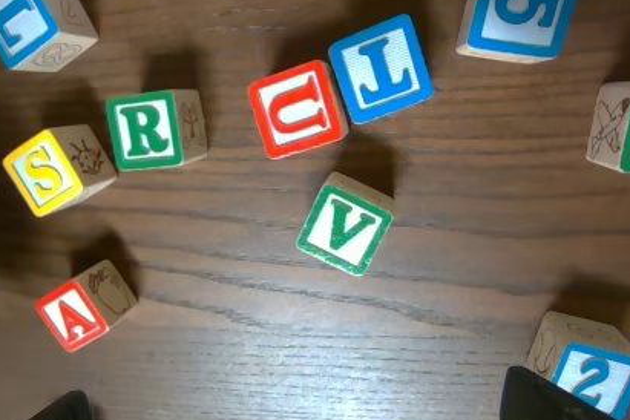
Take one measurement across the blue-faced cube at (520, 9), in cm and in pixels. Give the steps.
Actual span ≈ 3.3 cm
Opposite edges: (468, 2), (571, 17)
Span in pixels = √((571 − 468)² + (17 − 2)²) = 104 px
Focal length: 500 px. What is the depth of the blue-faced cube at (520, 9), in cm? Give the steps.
Distance from the camera = focal length × actual span / span in pixels = 500 × 3.3 / 104 = 15.9 cm
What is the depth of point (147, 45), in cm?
22.1
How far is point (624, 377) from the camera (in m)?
0.188
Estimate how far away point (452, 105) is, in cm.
20.3
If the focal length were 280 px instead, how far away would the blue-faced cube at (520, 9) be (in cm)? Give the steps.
Distance from the camera = focal length × actual span / span in pixels = 280 × 3.3 / 104 = 8.9 cm
